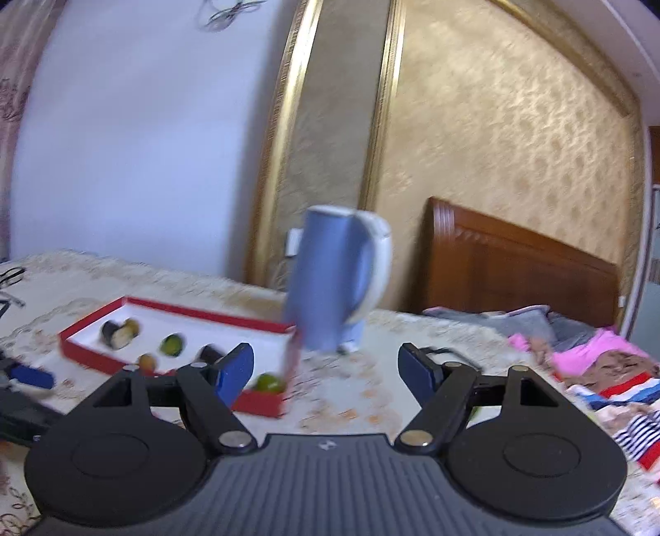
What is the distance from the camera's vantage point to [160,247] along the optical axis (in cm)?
103.5

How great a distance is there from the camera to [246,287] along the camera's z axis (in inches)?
30.61

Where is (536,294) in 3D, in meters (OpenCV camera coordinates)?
(1.013, 0.094, 1.236)

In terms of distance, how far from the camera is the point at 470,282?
1138mm

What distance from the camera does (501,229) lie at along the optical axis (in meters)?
1.195

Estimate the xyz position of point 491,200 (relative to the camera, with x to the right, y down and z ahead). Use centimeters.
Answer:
(75.0, -33.6, 122.2)

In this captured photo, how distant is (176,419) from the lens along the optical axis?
0.799 feet

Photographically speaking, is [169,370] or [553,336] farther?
[553,336]

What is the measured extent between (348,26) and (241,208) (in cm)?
83.9

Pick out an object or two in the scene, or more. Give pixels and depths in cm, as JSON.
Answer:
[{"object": "red tray", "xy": [264, 402], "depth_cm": 30.3}]

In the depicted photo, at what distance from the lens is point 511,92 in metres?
1.137

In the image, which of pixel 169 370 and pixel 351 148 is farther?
pixel 351 148

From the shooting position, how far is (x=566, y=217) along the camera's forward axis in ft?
4.427

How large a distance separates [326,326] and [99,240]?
1.033 meters

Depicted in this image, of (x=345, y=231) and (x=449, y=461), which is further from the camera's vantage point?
(x=345, y=231)

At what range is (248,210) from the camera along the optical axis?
3.539ft

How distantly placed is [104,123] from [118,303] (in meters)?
0.942

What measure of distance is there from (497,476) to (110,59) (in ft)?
5.038
